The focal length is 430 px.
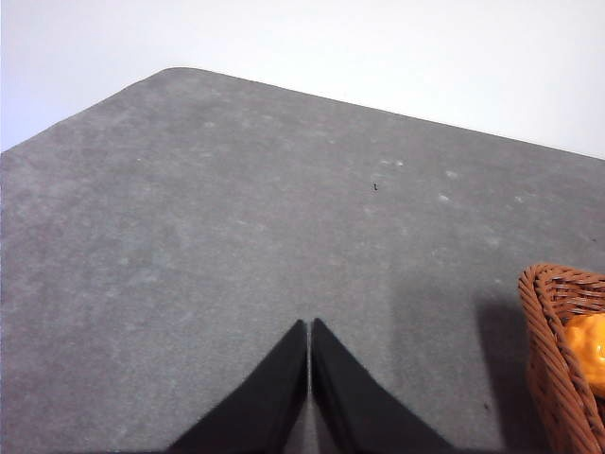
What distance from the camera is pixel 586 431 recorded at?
0.180m

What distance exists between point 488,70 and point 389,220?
0.398 metres

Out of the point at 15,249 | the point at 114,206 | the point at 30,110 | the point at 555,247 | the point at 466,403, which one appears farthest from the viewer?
the point at 30,110

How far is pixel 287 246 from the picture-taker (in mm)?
361

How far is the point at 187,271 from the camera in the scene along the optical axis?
312 millimetres

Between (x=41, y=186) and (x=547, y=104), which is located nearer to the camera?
(x=41, y=186)

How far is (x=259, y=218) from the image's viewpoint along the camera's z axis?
0.388m

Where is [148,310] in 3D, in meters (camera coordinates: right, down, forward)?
(-0.106, 0.054, 0.275)

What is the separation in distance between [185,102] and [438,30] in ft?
1.284

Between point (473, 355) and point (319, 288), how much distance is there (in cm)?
11.6

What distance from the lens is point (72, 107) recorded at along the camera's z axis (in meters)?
0.794

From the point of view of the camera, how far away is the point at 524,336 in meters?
0.322

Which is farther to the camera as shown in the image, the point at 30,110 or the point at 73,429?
the point at 30,110

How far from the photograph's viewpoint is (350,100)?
0.730 m

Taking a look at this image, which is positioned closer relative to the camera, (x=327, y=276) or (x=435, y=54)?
(x=327, y=276)

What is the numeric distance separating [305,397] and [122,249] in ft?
0.828

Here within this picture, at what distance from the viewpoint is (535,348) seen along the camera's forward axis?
236 millimetres

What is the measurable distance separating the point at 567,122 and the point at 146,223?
0.673m

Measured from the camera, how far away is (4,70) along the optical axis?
0.767m

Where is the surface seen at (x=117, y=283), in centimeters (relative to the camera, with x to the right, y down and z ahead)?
(-13.2, 3.8, 29.0)

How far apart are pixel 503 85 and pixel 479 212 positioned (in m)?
0.316

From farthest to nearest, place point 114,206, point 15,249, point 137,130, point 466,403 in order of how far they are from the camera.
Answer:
point 137,130, point 114,206, point 15,249, point 466,403

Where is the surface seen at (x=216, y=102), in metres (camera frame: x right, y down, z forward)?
(-0.139, -0.176, 0.613)
